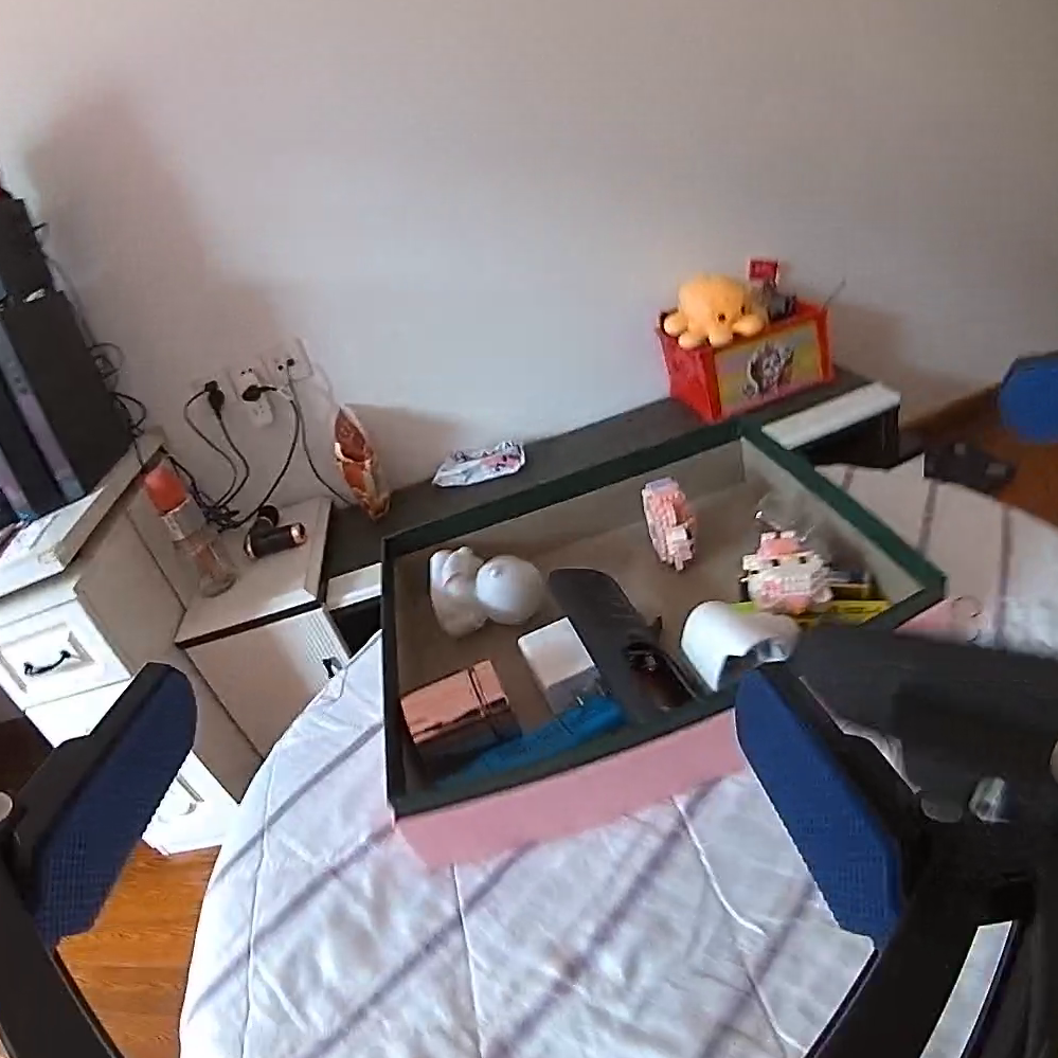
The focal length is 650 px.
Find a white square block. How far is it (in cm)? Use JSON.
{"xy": [561, 661], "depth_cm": 34.2}
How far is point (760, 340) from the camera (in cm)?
118.6
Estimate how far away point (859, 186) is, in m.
1.281
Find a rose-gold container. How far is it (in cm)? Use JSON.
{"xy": [455, 702], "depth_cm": 31.5}
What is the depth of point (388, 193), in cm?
121.5
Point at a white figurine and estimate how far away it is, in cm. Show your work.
Position in the image: (459, 588)
Endpoints: (453, 549), (460, 636)
Apparent size = √((460 − 453)² + (636 − 549)²) = 87 px
True size ≈ 5.7 cm
Distance from the camera = focal length × true size / apparent size = 650 × 5.7 / 87 = 42.6 cm
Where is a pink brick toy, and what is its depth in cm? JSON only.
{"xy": [666, 518], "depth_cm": 39.5}
